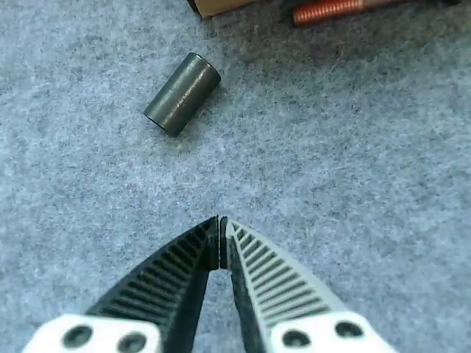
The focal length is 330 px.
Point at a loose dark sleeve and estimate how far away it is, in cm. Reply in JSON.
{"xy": [182, 93], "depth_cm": 13.8}
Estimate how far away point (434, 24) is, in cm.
13.8
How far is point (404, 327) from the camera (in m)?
0.126
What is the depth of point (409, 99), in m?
0.136
